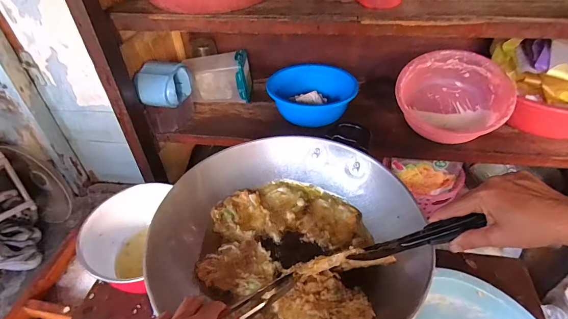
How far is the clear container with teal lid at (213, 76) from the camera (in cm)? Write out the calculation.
Endpoints: (182, 62), (248, 62)
Actual span ~ 18.1 cm
Apparent span = 248 - 182 = 66 px
Focal length ~ 330 px
Depth = focal length * actual span / apparent span = 330 * 18.1 / 66 = 90.5 cm
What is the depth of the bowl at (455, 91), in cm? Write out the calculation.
Endpoints: (395, 95), (516, 95)
Actual span ~ 28.5 cm
Apparent span = 516 - 395 = 121 px
Depth = focal length * actual span / apparent span = 330 * 28.5 / 121 = 77.7 cm
